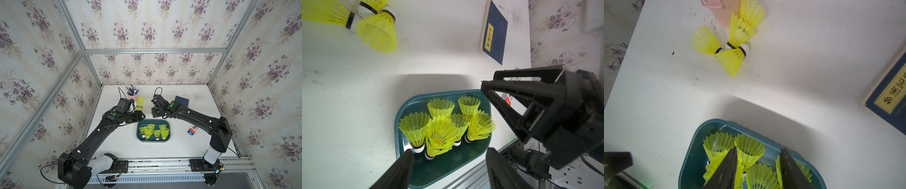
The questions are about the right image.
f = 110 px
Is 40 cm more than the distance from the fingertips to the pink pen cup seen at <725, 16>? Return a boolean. true
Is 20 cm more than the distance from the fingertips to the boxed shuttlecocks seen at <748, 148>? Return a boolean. true
